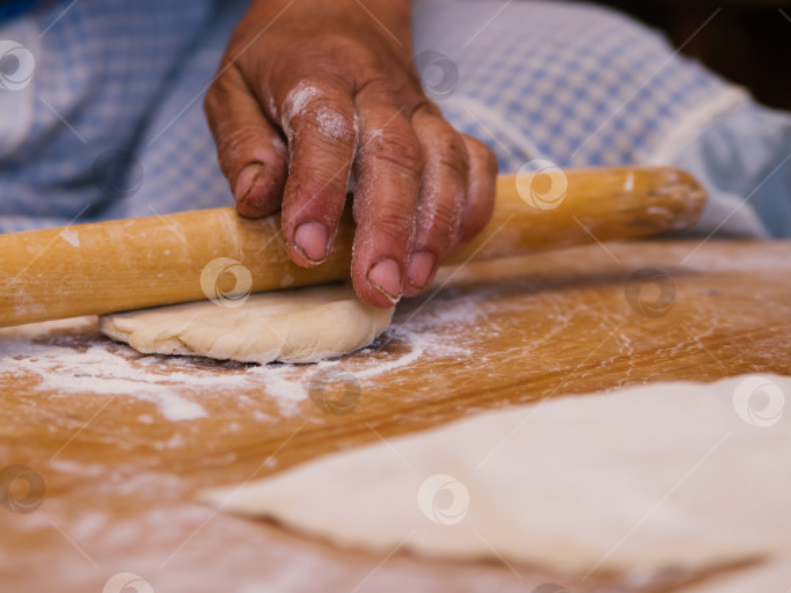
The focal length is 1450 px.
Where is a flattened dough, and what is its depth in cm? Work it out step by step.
Pixel: (256, 325)
Opposite edges: (102, 331), (389, 320)
Size in the image = √((389 − 102)² + (331 − 320)²) = 287 px
Actual size ≈ 11.5 cm
Distance from the camera = focal length × actual size / size in the image = 1450 × 11.5 / 287 = 58.1 cm
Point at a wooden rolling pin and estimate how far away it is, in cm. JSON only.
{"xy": [199, 243], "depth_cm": 58.7}
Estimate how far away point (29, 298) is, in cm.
56.6
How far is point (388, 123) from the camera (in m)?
0.58
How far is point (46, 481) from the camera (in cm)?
47.0
